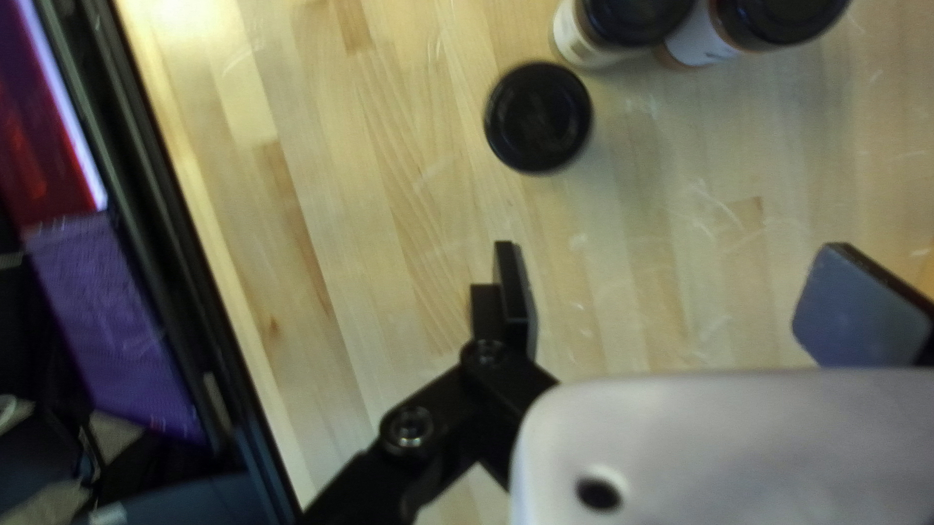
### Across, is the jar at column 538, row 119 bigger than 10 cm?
Nope.

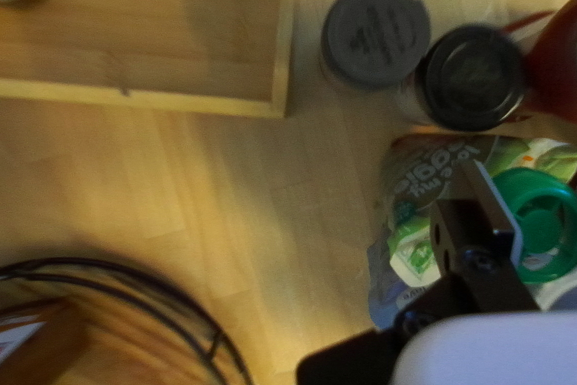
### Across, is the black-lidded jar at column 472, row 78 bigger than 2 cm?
Yep.

